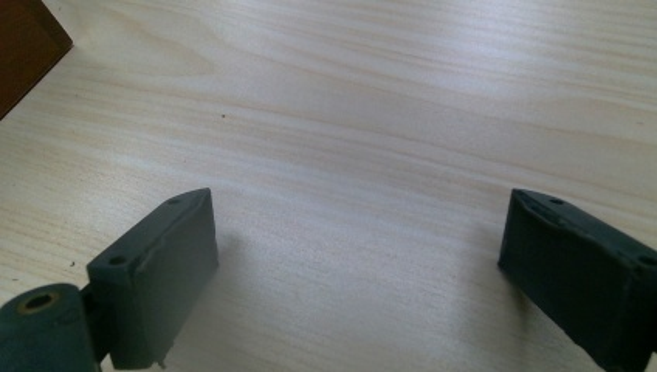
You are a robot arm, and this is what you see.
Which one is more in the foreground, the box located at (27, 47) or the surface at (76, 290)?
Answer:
The surface at (76, 290)
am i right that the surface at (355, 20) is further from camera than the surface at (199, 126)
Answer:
Yes
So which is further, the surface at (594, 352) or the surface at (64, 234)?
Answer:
The surface at (64, 234)
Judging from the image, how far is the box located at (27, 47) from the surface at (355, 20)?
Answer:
0.131 metres
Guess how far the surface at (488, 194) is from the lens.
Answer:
0.111 metres
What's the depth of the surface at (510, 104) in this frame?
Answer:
0.129 metres
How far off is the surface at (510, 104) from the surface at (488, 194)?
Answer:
0.042 metres
